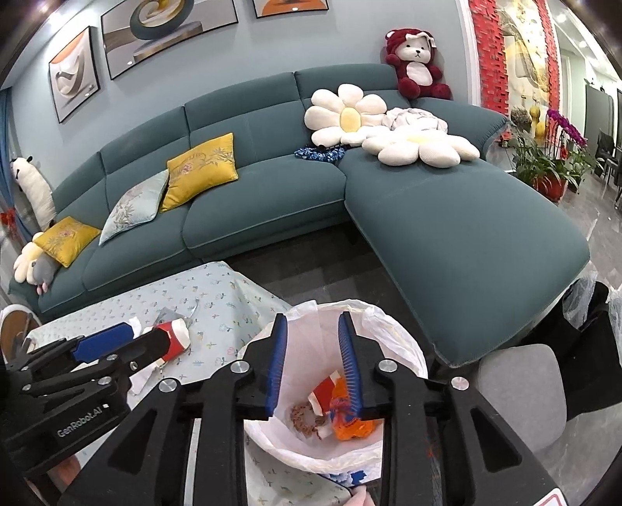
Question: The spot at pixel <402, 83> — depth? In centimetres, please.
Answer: 120.1 centimeters

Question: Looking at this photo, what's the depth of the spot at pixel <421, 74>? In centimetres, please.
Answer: 114.5 centimeters

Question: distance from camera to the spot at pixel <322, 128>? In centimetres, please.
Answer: 120.7 centimeters

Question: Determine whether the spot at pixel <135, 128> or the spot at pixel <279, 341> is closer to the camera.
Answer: the spot at pixel <279, 341>

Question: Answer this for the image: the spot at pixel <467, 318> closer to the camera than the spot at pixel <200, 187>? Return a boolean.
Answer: true

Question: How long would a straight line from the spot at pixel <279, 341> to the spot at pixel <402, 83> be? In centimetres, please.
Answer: 175.0 centimeters

